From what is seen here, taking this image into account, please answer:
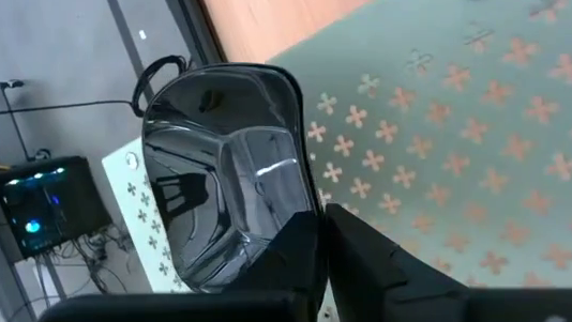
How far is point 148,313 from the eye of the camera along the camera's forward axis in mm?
36

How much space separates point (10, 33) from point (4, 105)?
1.563 ft

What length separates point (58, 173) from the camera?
1978 millimetres

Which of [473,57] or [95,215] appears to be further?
[95,215]

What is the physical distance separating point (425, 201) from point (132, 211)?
15.3 cm

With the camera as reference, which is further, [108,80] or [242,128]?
[108,80]

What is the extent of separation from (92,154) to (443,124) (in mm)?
2282

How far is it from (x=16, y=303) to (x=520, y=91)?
2.460 meters

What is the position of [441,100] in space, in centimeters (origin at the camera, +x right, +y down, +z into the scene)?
(4.5, -1.8, 9.9)

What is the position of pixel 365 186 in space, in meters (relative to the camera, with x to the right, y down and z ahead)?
(0.027, 0.009, 0.117)

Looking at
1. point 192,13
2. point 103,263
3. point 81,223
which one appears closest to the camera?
point 192,13

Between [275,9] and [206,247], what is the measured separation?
0.729 ft

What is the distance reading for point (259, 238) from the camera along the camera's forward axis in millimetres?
121

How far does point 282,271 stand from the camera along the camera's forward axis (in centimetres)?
6.5

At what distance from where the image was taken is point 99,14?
1.702 meters

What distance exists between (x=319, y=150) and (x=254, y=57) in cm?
20.6

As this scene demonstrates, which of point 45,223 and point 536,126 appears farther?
point 45,223

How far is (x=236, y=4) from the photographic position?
0.992ft

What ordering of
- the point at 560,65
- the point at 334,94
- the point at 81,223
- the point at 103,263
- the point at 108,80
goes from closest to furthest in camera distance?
1. the point at 560,65
2. the point at 334,94
3. the point at 108,80
4. the point at 81,223
5. the point at 103,263

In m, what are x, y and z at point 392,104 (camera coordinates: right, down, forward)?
(0.033, -0.017, 0.106)

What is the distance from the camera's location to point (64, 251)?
85.94 inches

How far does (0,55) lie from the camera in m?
2.337

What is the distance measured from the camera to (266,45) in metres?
0.296
